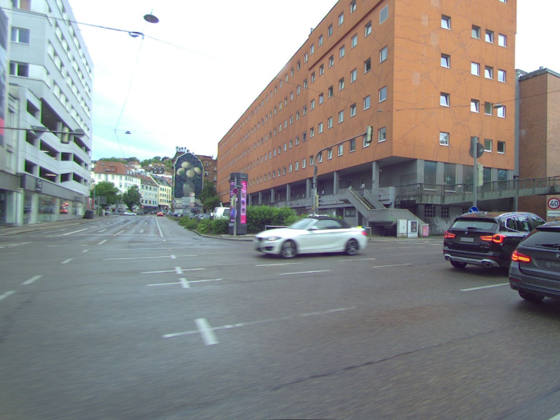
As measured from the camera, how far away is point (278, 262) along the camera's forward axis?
1008 centimetres

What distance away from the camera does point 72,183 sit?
177 feet

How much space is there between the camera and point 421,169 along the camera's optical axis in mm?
34066

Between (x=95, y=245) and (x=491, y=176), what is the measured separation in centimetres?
3910

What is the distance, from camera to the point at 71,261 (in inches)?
405

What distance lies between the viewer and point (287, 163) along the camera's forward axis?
58680 millimetres

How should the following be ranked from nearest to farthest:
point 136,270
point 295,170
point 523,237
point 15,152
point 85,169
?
point 523,237
point 136,270
point 15,152
point 295,170
point 85,169

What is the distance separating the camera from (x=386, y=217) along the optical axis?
29.4 m

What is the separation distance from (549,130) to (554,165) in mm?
4341

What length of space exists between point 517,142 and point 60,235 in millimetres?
49764

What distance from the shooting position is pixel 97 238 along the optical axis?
18774mm

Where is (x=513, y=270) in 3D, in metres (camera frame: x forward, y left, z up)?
(4.94, -3.48, -0.86)

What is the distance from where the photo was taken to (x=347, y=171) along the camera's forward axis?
46.0 meters

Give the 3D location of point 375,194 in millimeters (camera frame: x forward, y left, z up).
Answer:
(34481, -9657, 1546)

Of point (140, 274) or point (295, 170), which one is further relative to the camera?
point (295, 170)

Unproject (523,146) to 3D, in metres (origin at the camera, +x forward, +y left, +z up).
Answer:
(42.19, -31.00, 7.82)

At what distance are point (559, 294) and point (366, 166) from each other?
3774 cm

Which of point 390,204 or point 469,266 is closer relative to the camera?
point 469,266

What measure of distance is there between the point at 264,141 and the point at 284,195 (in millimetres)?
11927

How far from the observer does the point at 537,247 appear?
4.72 m

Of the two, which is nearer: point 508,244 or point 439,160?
point 508,244

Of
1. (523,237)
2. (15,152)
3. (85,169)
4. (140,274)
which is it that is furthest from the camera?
(85,169)

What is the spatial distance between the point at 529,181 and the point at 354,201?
25.4m
